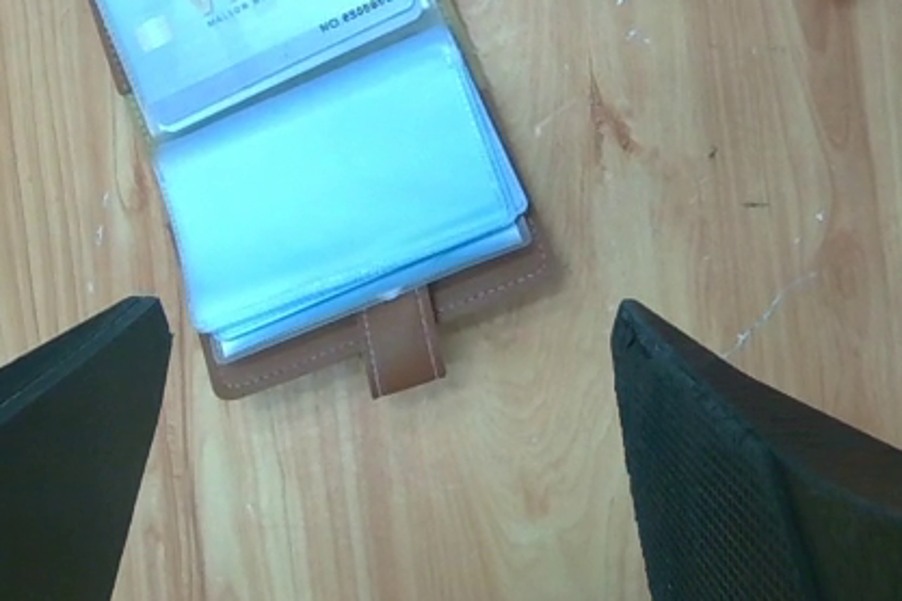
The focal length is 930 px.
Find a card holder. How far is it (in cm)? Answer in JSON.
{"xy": [440, 249], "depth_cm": 25.3}
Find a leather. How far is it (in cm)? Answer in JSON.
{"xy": [388, 334], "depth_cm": 25.4}
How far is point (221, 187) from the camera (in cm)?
27.0
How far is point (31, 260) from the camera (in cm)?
29.5
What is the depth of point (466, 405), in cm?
27.0
